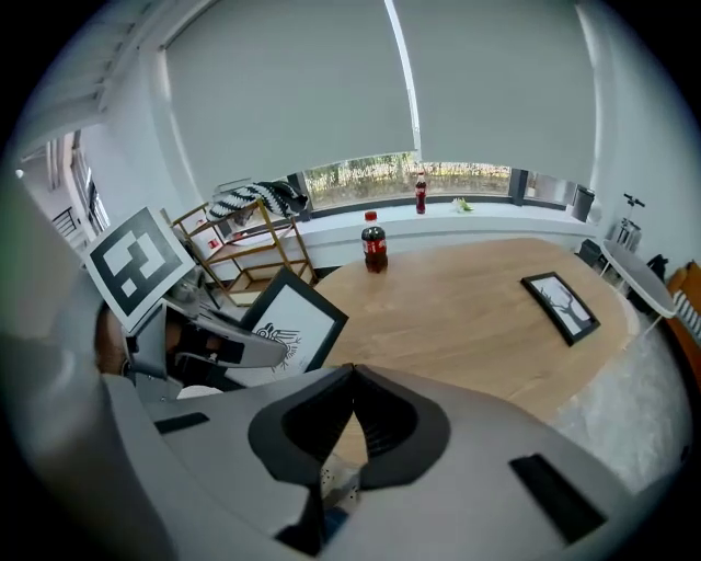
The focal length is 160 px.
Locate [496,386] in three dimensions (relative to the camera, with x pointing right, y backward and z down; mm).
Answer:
(229, -193, 168)

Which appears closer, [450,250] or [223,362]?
[223,362]

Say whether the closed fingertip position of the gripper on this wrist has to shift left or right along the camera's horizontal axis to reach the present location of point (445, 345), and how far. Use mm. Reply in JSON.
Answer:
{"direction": "right", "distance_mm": 171}

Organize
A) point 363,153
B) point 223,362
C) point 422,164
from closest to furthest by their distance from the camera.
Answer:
point 223,362
point 363,153
point 422,164

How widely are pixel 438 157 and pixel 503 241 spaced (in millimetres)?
716

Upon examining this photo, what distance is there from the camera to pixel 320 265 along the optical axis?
1.23 metres

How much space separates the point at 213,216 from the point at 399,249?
3.647 ft

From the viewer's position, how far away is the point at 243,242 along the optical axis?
42.76 inches

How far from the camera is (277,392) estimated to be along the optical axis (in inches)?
2.76

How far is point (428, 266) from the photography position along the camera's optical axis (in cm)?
44.6

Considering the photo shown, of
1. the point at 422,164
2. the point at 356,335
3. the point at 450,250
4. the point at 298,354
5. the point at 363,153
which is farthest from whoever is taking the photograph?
the point at 422,164

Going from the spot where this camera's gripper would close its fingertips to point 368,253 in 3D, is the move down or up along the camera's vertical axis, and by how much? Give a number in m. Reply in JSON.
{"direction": "up", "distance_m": 0.129}

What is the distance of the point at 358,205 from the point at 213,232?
4.385 feet

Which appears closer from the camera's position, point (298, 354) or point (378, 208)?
point (298, 354)

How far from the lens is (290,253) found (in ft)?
3.85

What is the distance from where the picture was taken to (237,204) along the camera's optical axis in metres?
0.63

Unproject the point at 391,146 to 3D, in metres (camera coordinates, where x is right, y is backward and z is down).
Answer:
(0.216, -0.820, -0.832)

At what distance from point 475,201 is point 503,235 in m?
0.34

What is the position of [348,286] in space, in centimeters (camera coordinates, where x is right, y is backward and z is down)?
(-1.9, -44.5, 0.9)

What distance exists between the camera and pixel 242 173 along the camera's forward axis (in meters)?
0.97

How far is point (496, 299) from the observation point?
12.43 inches

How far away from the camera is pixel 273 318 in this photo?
0.554 feet

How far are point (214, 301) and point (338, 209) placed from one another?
1.40m

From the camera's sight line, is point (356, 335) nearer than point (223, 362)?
No

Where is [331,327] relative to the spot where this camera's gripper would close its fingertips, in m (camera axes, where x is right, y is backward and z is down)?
(-0.025, -0.101, 0.003)

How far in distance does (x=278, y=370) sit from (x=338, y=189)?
129.6 centimetres

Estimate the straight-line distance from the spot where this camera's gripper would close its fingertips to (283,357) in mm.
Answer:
100
